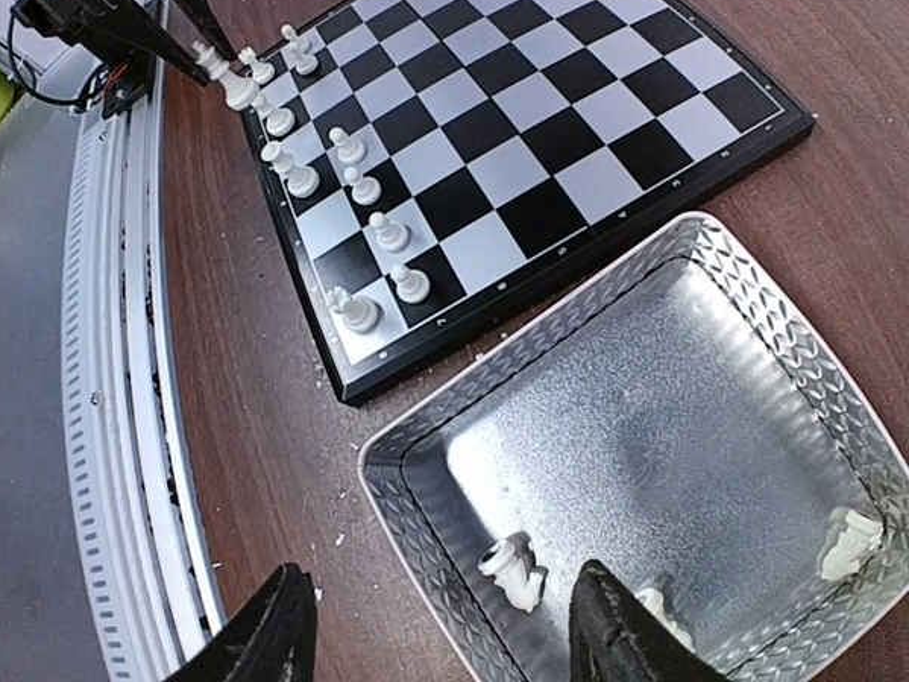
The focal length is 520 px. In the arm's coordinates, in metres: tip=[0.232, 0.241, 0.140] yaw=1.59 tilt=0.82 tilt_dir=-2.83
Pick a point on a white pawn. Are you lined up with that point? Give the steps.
White pawn: at (368, 189)
Going straight down, the gripper lands at: (525, 539)
Gap right in the image ≈ -0.067 m
Gap up in the image ≈ 0.171 m
Image right, in the arm's axes = (cos(yaw), sin(yaw)) = (cos(1.59), sin(1.59)) = (-0.019, 1.000)
Image up, in the arm's axes = (-sin(yaw), cos(yaw)) = (-1.000, -0.019)
Move = gap right × image right + gap up × image up = -0.067 × (-0.019, 1.000) + 0.171 × (-1.000, -0.019) = (-0.170, -0.070) m
New position = tip + move = (0.232, 0.241) + (-0.170, -0.070) = (0.062, 0.171) m
Distance to move = √((-0.170)² + (-0.070)²) = 0.184 m
Lined up (within 0.02 m)? 0.184 ≥ 0.02, so no
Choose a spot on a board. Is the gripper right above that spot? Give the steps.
Board: at (539, 104)
Going straight down, the gripper lands at: (525, 539)
Gap right in the image ≈ 0.027 m
Gap up in the image ≈ 0.210 m
Image right, in the arm's axes = (cos(yaw), sin(yaw)) = (cos(1.59), sin(1.59)) = (-0.019, 1.000)
Image up, in the arm's axes = (-sin(yaw), cos(yaw)) = (-1.000, -0.019)
Move = gap right × image right + gap up × image up = 0.027 × (-0.019, 1.000) + 0.210 × (-1.000, -0.019) = (-0.211, 0.023) m
New position = tip + move = (0.232, 0.241) + (-0.211, 0.023) = (0.021, 0.264) m
Distance to move = √((-0.211)² + 0.023²) = 0.212 m
Lined up (within 0.02 m)? 0.212 ≥ 0.02, so no
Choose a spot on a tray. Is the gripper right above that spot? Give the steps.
Tray: at (668, 430)
Going straight down, the gripper lands at: (525, 539)
Gap right in the image ≈ 0.065 m
Gap up in the image ≈ 0.041 m
Image right, in the arm's axes = (cos(yaw), sin(yaw)) = (cos(1.59), sin(1.59)) = (-0.019, 1.000)
Image up, in the arm's axes = (-sin(yaw), cos(yaw)) = (-1.000, -0.019)
Move = gap right × image right + gap up × image up = 0.065 × (-0.019, 1.000) + 0.041 × (-1.000, -0.019) = (-0.042, 0.064) m
New position = tip + move = (0.232, 0.241) + (-0.042, 0.064) = (0.190, 0.305) m
Distance to move = √((-0.042)² + 0.064²) = 0.077 m
Lined up (within 0.02 m)? 0.077 ≥ 0.02, so no
